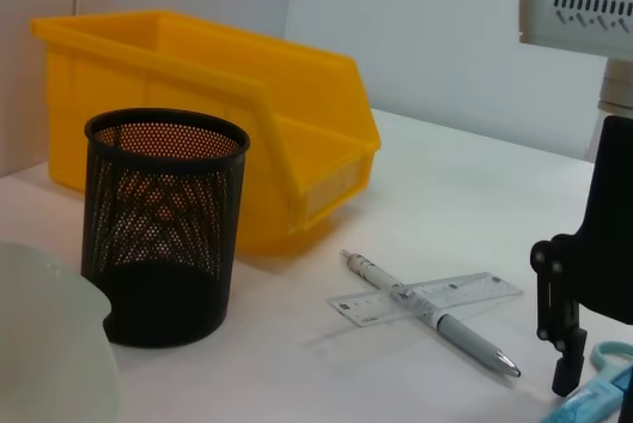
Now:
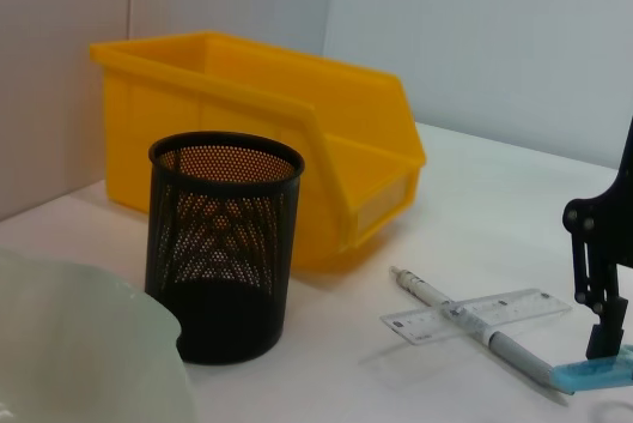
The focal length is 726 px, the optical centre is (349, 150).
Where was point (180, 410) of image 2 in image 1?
[105, 391]
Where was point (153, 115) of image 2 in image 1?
[97, 93]
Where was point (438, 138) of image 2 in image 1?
[394, 124]
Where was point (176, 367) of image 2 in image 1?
[102, 348]
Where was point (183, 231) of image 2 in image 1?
[124, 211]
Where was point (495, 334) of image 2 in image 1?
[444, 317]
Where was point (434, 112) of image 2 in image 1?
[394, 98]
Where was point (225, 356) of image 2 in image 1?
[164, 339]
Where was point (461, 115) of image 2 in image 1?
[420, 102]
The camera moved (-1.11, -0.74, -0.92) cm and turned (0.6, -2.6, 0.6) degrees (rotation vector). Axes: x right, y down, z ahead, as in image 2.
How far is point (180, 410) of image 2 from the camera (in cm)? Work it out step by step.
Match in image 1: (105, 391)
Lens distortion: small
Corrected for the turn = (105, 391) rotated by (-0.6, 2.6, -0.6) degrees = (143, 398)
Parallax in x = 143 - 180 = -37 px
Pixels from centre = 143 - 349 = -206 px
Depth = (focal length * move right - pixels from centre * move ahead) / parallax = (726 * (-1.11) - (-206) * (-0.92)) / (-37) = (-805.86 - 189.52) / (-37) = -995.38 / (-37) = 26.9 cm
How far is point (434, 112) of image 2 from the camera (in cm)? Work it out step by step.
Match in image 1: (394, 98)
Lens distortion: small
Corrected for the turn = (394, 98) rotated by (-0.6, 2.6, -0.6) degrees = (427, 105)
Parallax in x = 427 - 434 = -7 px, too small to triangulate
Estimated depth ≈ 92.1 cm
